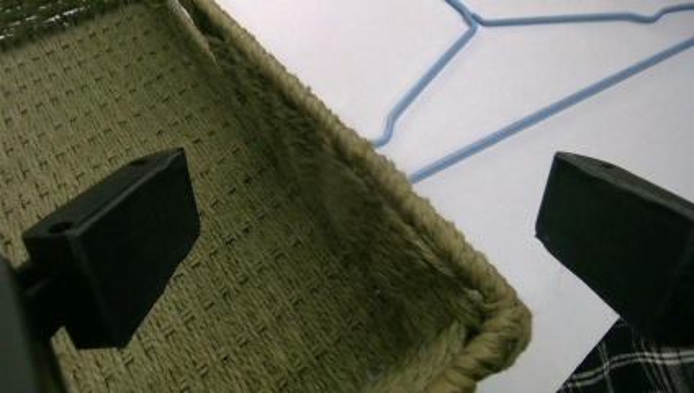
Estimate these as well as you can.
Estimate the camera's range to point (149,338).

17.8 centimetres

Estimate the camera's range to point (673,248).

6.0 centimetres

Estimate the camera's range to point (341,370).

17.2 centimetres

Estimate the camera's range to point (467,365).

7.3 centimetres

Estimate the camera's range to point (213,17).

12.5 centimetres

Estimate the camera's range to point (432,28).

30.2 centimetres

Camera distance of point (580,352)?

18.1 centimetres

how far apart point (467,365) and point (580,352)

15.1 centimetres

